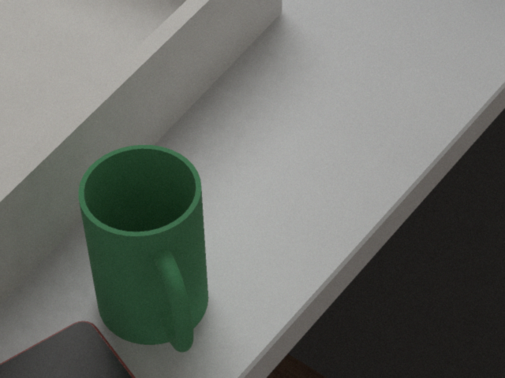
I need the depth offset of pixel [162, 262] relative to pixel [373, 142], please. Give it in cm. -17.6
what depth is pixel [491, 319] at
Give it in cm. 135.3
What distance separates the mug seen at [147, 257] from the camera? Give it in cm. 64.8
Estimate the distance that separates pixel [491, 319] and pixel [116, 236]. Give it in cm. 80.0
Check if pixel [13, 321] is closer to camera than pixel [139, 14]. Yes
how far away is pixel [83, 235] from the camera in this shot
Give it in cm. 76.4
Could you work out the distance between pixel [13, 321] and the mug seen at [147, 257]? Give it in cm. 12.0
